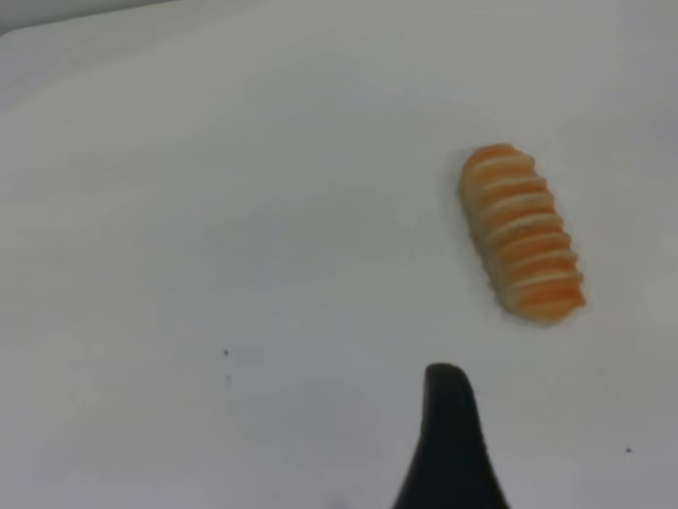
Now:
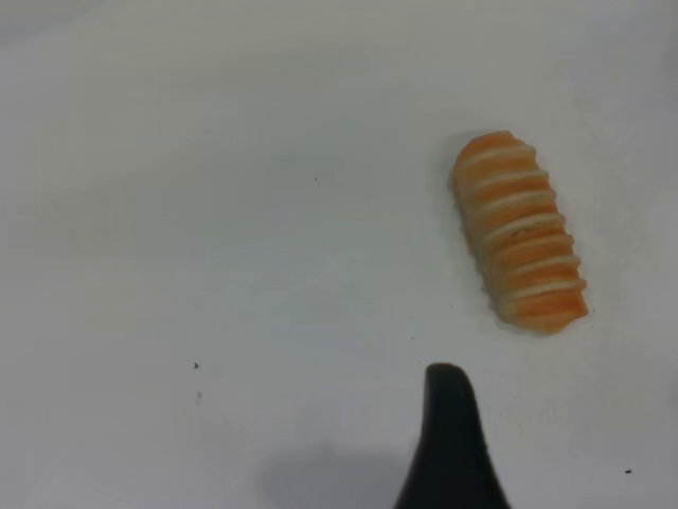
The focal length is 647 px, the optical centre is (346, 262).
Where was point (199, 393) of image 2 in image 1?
[229, 380]
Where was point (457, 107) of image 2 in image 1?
[462, 124]
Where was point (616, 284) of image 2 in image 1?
[612, 279]
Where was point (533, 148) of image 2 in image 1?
[532, 158]
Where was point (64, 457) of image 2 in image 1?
[105, 438]
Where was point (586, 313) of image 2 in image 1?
[584, 303]
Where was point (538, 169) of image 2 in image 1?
[537, 175]
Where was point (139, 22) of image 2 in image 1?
[176, 56]
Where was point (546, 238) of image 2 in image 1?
[544, 234]
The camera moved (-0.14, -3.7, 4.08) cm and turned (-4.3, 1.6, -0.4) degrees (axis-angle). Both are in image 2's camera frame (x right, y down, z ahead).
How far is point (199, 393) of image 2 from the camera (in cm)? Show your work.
Same point in image 1: (229, 380)
Lens distortion: small
Without the rotation = (229, 380) rotated by (4.3, -1.6, 0.4) degrees = (211, 330)
Parallax in y = 330 − 393 = -63 px
Pixels from centre = 330 − 262 = 68 px
Depth = (focal length × move down − pixels from centre × move ahead) ÷ parallax = (647 × (-3.7) − 68 × 4.08) ÷ (-63) = (-2393.9 − 277.44) ÷ (-63) = -2671.34 ÷ (-63) = 42.4 cm
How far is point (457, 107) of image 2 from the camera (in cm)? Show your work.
Same point in image 1: (462, 124)
Lens distortion: small
Without the rotation = (462, 124) rotated by (4.3, -1.6, 0.4) degrees = (447, 74)
Parallax in y = 74 − 107 = -33 px
Pixels from centre = 74 − 262 = -188 px
Depth = (focal length × move down − pixels from centre × move ahead) ÷ parallax = (647 × (-3.7) − (-188) × 4.08) ÷ (-33) = (-2393.9 − (-767.04)) ÷ (-33) = -1626.86 ÷ (-33) = 49.3 cm
